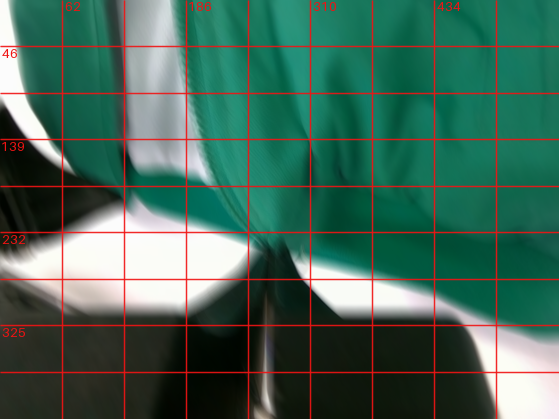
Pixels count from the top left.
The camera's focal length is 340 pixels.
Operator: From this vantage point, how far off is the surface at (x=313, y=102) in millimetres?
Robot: ~151 millimeters
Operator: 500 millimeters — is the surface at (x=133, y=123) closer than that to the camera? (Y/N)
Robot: Y
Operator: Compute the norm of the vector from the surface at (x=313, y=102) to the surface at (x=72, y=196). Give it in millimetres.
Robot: ~221 millimeters
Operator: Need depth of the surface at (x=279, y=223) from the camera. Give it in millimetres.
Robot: ~143 millimeters
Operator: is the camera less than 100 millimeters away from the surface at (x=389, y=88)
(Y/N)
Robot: N
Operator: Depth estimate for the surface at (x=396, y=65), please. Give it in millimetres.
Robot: ~144 millimeters
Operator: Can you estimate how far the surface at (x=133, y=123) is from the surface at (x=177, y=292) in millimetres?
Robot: ~153 millimeters
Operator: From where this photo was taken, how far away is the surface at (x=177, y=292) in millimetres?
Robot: ~310 millimeters
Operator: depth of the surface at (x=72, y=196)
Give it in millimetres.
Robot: ~270 millimeters
